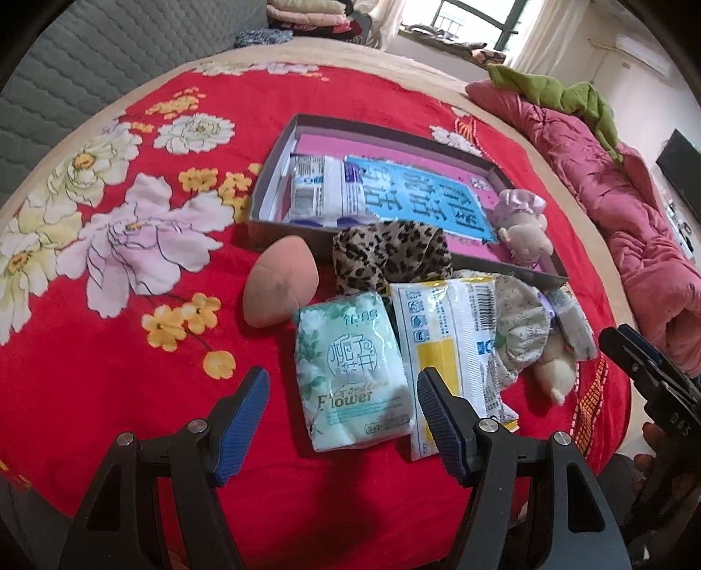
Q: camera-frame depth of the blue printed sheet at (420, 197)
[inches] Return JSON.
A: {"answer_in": 10.4}
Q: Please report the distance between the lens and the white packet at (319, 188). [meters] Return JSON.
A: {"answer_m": 0.198}
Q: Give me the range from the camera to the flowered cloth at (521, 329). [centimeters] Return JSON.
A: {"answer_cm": 15.0}
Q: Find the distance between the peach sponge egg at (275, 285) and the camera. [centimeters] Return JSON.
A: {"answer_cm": 13.9}
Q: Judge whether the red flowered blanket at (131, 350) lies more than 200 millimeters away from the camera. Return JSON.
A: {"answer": false}
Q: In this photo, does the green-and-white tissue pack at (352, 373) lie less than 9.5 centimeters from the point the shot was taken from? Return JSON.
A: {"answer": false}
